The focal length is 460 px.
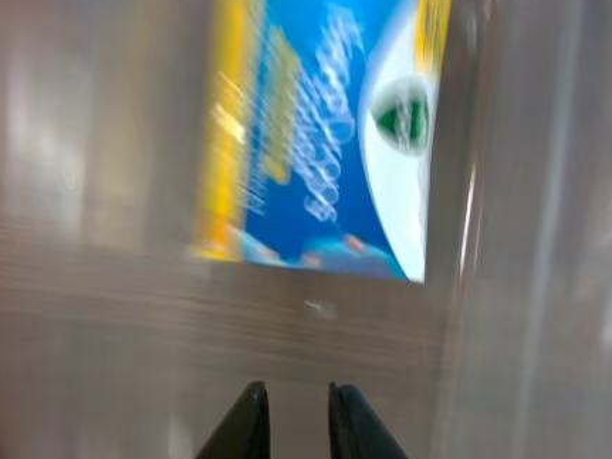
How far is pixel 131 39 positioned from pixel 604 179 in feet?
0.65

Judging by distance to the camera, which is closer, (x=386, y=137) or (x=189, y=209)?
(x=386, y=137)

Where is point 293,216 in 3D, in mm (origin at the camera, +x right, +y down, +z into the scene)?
(-4, -4, 149)

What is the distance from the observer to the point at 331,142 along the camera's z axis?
145mm

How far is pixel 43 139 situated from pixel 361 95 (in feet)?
0.45

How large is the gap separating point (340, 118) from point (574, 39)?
108 millimetres

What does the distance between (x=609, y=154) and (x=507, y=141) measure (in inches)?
1.60

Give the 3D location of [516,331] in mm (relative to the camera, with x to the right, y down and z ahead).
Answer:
(85, 42, 185)

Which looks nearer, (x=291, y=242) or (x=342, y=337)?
(x=291, y=242)

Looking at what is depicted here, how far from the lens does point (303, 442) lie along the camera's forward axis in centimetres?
19.2

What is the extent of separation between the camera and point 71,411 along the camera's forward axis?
0.20 meters

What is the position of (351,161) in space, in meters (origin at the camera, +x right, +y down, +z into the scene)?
(0.014, -0.021, 0.146)

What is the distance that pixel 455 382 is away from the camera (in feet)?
0.61

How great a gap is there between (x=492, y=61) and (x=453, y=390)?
13.3cm

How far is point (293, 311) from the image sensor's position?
190 millimetres

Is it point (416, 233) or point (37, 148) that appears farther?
point (37, 148)

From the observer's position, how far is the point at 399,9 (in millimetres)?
142

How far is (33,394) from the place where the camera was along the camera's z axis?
0.20m

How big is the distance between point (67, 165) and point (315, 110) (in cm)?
11.4

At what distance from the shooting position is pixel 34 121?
0.19 m

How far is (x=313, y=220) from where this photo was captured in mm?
148
